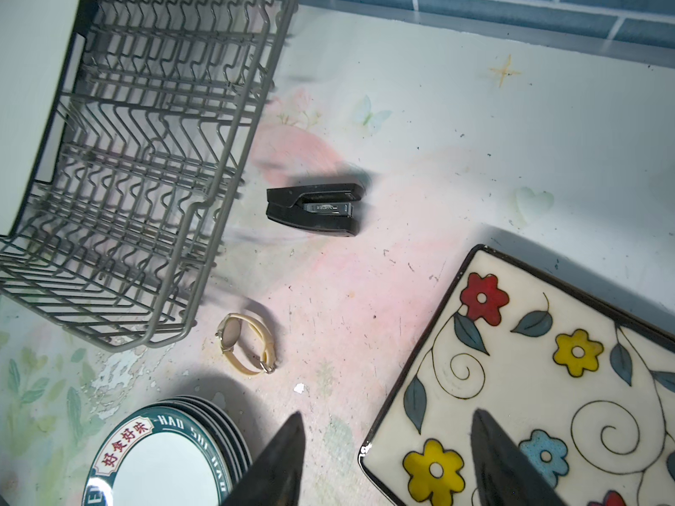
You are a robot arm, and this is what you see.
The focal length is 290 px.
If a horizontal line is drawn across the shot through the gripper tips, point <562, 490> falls below it.
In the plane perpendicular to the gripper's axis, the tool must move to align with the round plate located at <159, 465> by 230 millimetres to the left and 219 millimetres down.
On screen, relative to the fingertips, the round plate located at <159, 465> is lower.
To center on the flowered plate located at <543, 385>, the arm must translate right.
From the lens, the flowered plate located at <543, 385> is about 229 millimetres away.
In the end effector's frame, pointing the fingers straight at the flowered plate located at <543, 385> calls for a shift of 128 millimetres to the right and 97 millimetres down.
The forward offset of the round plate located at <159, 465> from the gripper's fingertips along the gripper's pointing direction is 111 millimetres.
